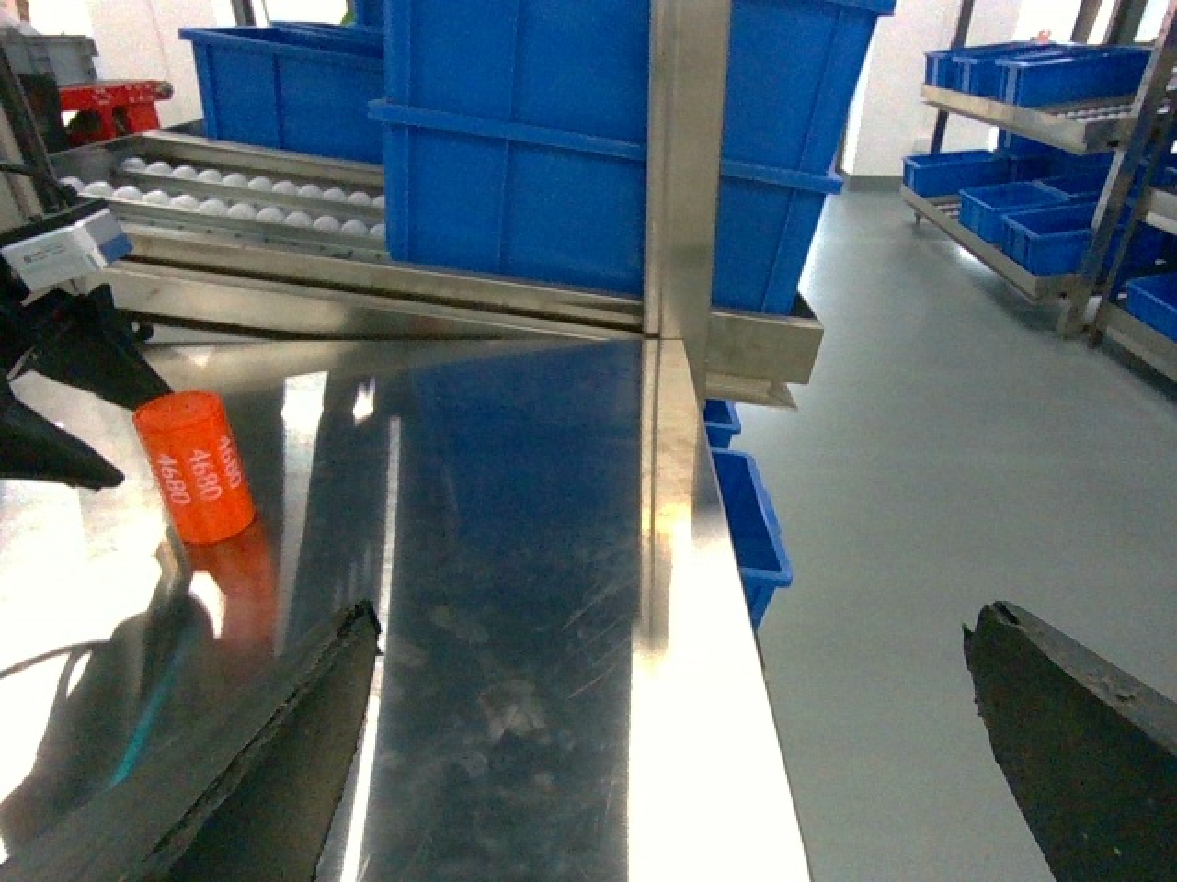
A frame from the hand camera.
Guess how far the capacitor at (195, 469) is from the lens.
16.5 inches.

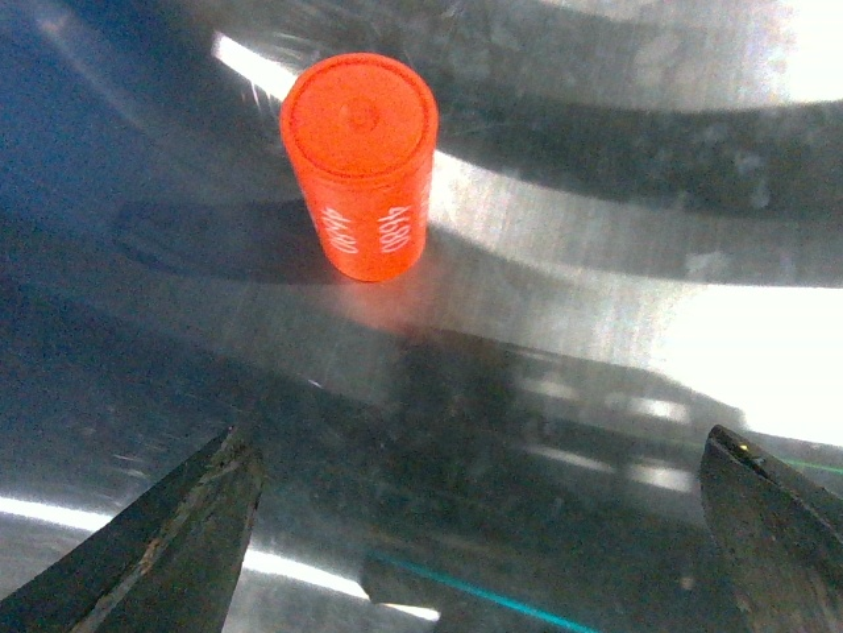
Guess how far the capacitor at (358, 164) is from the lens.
6.3 inches.

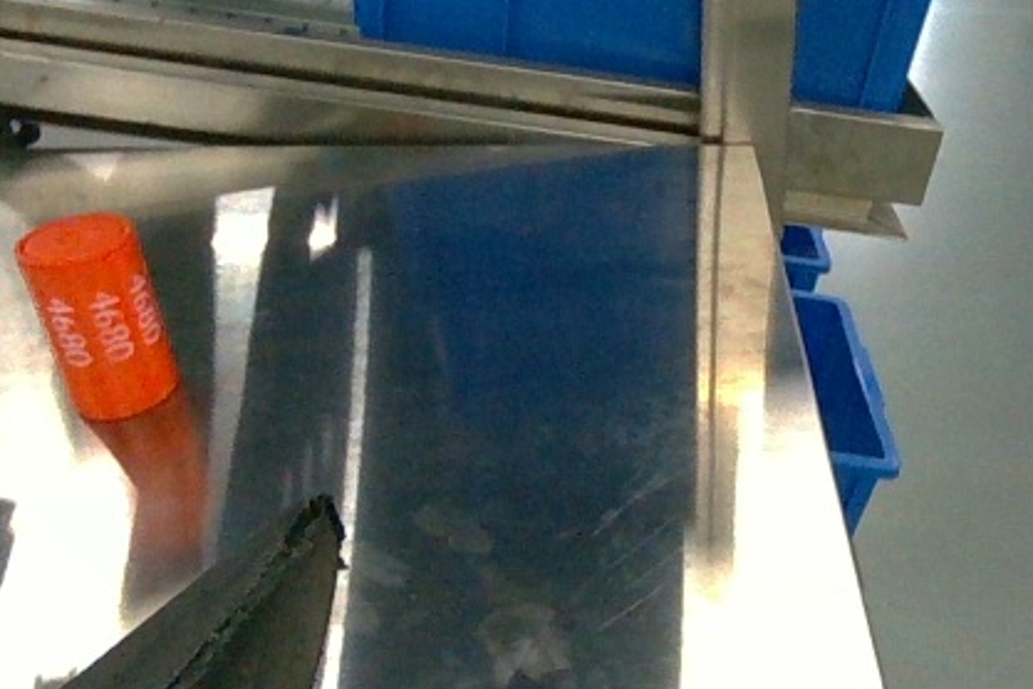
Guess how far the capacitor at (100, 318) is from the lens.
16.6 inches.

